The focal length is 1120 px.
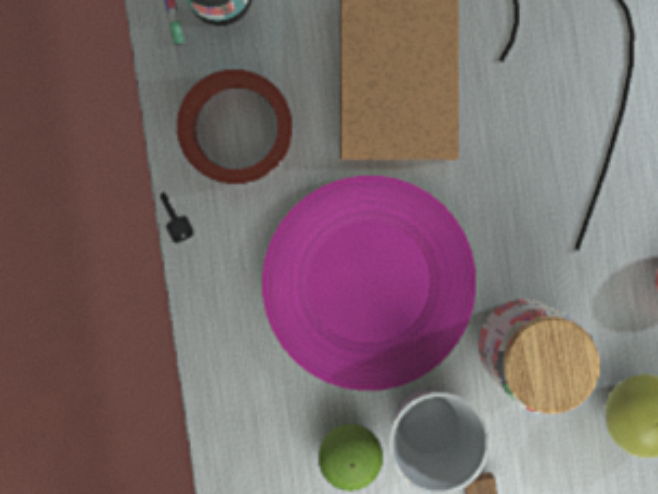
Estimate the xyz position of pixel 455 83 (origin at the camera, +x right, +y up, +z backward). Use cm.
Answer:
(11.7, 15.0, -102.3)

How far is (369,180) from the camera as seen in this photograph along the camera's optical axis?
1041 mm

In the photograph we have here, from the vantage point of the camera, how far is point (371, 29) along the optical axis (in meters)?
1.017

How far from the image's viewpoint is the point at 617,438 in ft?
3.369

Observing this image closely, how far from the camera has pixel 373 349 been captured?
41.67 inches

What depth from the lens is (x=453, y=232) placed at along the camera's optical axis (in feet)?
3.434

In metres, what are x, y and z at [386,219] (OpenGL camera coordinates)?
(0.054, 0.025, -1.053)

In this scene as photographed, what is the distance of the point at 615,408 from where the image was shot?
1.024m

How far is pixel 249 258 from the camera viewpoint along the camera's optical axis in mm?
1057

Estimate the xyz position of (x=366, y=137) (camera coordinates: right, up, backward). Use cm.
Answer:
(3.5, 10.0, -102.3)

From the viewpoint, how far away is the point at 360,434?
102.6cm

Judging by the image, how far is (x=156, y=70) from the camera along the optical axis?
1044 mm
